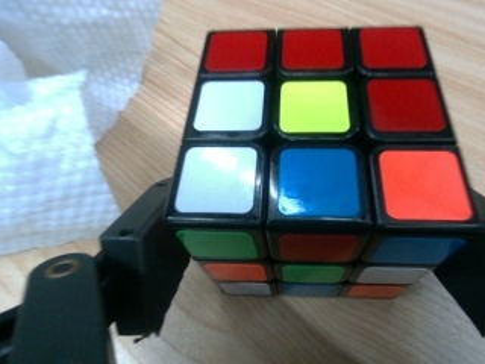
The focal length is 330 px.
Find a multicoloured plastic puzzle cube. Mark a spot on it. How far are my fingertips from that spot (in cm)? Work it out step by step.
Where the fingertips would meet: at (298, 201), depth ≈ 11.2 cm
Multicoloured plastic puzzle cube: at (320, 208), depth ≈ 5.5 cm
Ahead = object depth - fingertip depth = 5.5 - 11.2 = -5.7 cm
Right of the fingertips ≈ -0.1 cm
Down from the fingertips ≈ -0.2 cm
Distance = √(ahead² + right² + down²) = √((-5.7)² + (-0.1)² + (-0.2)²) = 5.7 cm
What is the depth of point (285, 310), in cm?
10.3
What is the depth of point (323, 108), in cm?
6.4
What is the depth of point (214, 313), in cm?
10.3
